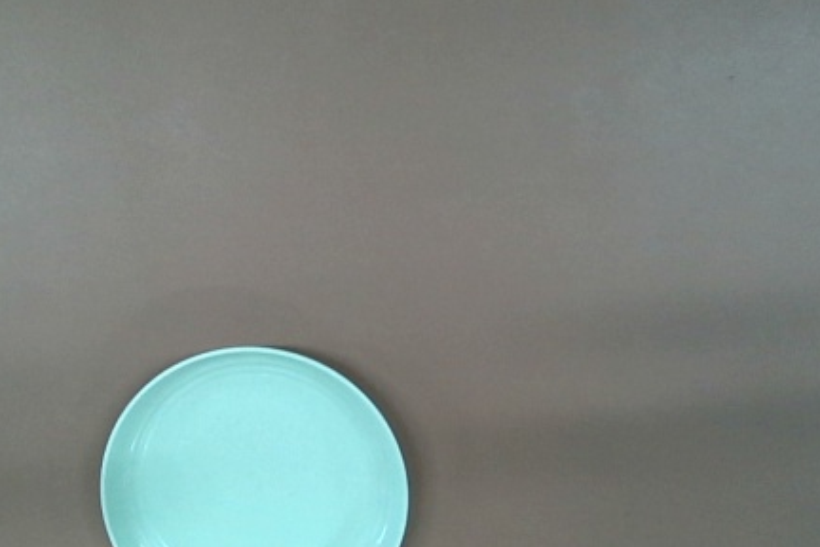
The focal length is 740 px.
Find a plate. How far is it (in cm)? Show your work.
Position in the image: (253, 479)
Endpoints: (101, 493), (407, 493)
Size in the image = 407 − 101 = 306 px
Actual size ≈ 19.9 cm
Distance from the camera = focal length × actual size / size in the image = 740 × 19.9 / 306 = 48.1 cm
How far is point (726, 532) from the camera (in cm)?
47.6
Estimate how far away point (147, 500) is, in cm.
49.4
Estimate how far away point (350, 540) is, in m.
0.487
